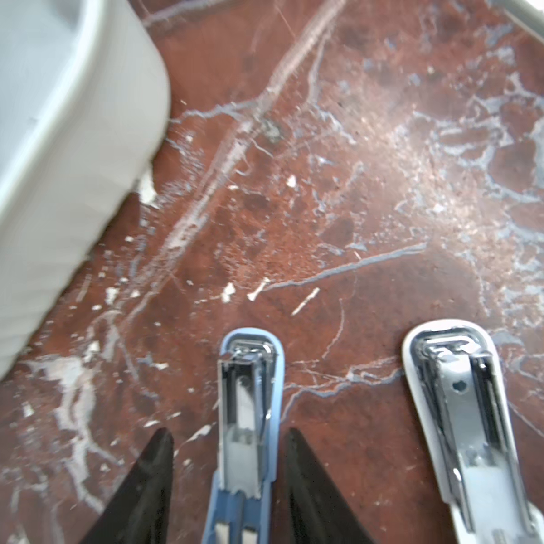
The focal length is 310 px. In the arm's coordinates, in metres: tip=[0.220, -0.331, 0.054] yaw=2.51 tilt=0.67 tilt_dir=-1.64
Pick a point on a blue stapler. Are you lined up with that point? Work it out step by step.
Blue stapler: pixel (247, 400)
Going straight down, the gripper lands at: (254, 414)
Offset right in the picture ~ -0.004 m
Offset up in the picture ~ 0.005 m
Picture right, in the arm's axes = (cos(yaw), sin(yaw)) = (cos(2.51), sin(2.51)) = (-0.807, 0.590)
Picture up, in the arm's axes = (-sin(yaw), cos(yaw)) = (-0.590, -0.807)
Move = offset right * picture right + offset up * picture up = -0.004 * (-0.807, 0.590) + 0.005 * (-0.590, -0.807) = (0.000, -0.006) m
Target = tip + move = (0.220, -0.331) + (0.000, -0.006) = (0.220, -0.337) m
Distance to move = sqrt(0.000**2 + (-0.006)**2) = 0.006 m
Lined up (within 0.02 m)? 0.006 < 0.02, so yes
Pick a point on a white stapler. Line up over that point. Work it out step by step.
White stapler: pixel (463, 414)
Going straight down, the gripper lands at: (254, 414)
Offset right in the picture ~ 0.070 m
Offset up in the picture ~ 0.007 m
Picture right, in the arm's axes = (cos(yaw), sin(yaw)) = (cos(2.51), sin(2.51)) = (-0.807, 0.590)
Picture up, in the arm's axes = (-sin(yaw), cos(yaw)) = (-0.590, -0.807)
Move = offset right * picture right + offset up * picture up = 0.070 * (-0.807, 0.590) + 0.007 * (-0.590, -0.807) = (-0.061, 0.036) m
Target = tip + move = (0.220, -0.331) + (-0.061, 0.036) = (0.159, -0.295) m
Distance to move = sqrt((-0.061)**2 + 0.036**2) = 0.071 m
Lined up before the move (within 0.02 m)? 0.071 >= 0.02, so no
